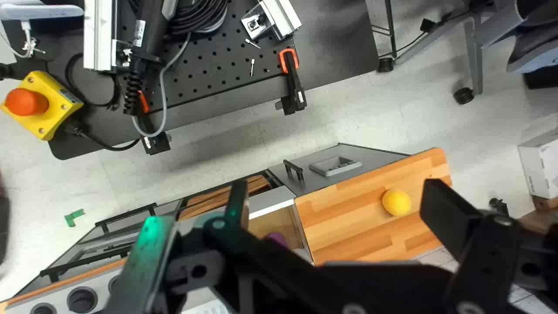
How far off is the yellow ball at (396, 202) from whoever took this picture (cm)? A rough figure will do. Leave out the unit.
71

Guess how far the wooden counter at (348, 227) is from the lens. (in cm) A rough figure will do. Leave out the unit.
74

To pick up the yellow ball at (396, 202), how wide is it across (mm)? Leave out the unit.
61

